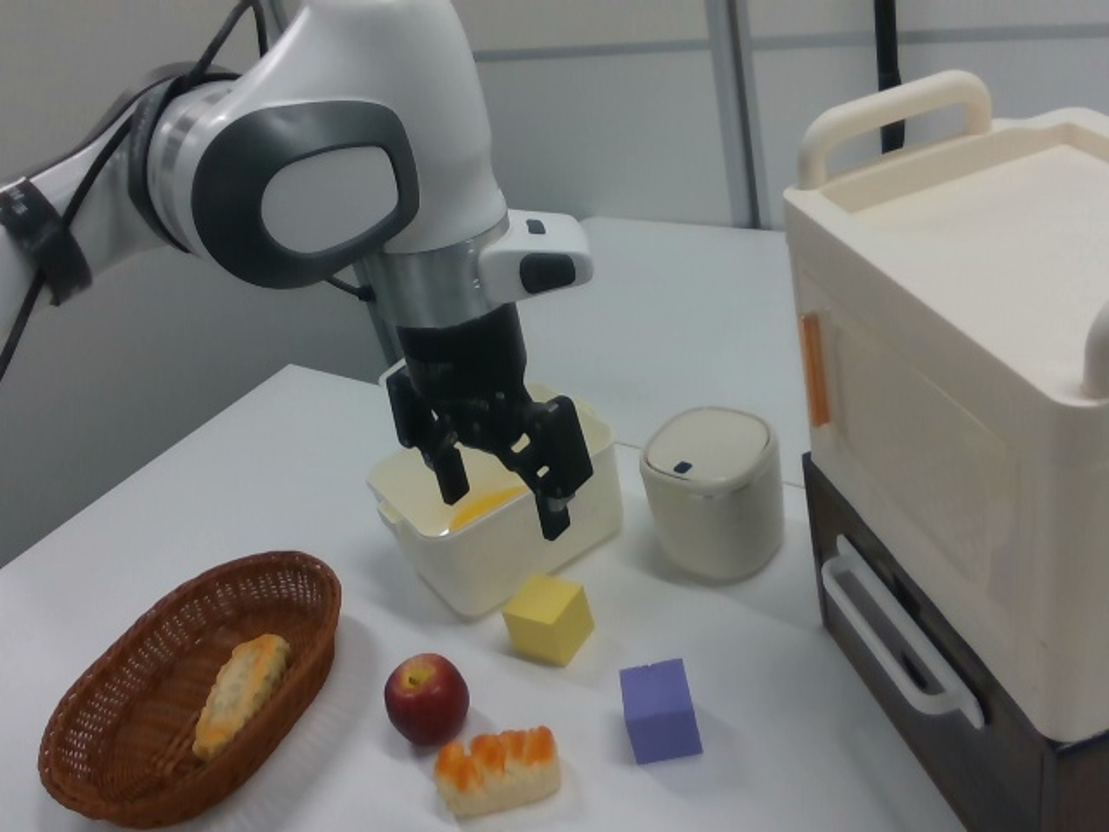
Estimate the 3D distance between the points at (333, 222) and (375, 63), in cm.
8.1
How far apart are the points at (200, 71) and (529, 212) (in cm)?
19.9
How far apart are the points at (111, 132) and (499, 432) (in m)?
0.276
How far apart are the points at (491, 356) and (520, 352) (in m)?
0.027
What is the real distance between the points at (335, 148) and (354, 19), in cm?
6.6
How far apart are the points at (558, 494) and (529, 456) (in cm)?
3.1
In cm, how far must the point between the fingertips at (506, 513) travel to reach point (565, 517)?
5.9
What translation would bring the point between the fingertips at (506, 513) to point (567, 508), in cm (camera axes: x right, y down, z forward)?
4.1, -0.7, -4.4
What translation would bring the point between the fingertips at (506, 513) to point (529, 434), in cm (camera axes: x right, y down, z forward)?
1.7, -5.5, -4.4
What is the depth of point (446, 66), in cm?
53.3
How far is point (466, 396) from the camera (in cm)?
62.6
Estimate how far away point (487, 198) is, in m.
0.580
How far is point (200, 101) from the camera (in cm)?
52.4
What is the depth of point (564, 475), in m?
0.638
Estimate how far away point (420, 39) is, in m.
0.520
